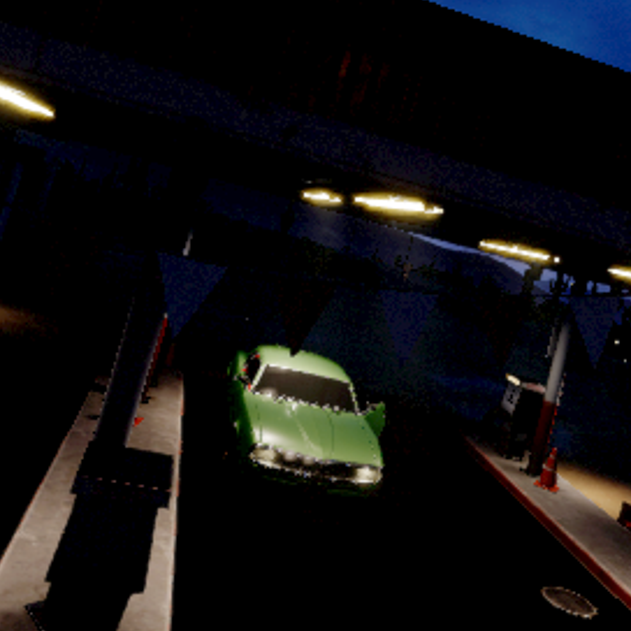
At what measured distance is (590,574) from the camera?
10.8 m

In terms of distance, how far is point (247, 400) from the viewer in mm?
11303

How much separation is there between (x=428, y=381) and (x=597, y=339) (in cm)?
1872

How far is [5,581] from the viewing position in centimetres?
697

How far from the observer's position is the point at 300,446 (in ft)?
33.4

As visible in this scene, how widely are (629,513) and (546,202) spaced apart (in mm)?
11566

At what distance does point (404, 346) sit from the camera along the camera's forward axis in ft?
11.9

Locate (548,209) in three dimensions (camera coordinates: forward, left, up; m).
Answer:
(3.30, -1.07, 0.48)

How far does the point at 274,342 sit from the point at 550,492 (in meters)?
10.7

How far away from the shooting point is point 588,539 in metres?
11.6

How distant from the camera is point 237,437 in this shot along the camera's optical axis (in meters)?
10.6

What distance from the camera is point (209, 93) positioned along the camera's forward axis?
2.98 metres

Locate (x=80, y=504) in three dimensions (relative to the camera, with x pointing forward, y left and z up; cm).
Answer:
(540, 153, -120)

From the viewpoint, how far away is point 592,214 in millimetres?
3337

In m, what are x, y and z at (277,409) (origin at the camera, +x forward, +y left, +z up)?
(11.15, 0.51, -1.28)
